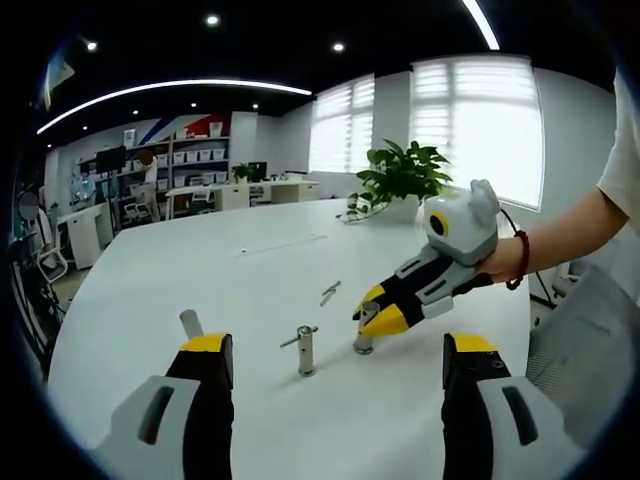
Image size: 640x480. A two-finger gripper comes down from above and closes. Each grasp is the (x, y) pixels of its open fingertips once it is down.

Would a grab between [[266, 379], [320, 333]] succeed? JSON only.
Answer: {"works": true}

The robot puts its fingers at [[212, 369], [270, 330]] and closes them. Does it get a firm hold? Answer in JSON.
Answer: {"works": false, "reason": "misses"}

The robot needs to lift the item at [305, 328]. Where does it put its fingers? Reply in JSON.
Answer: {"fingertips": [[279, 342], [328, 364]]}

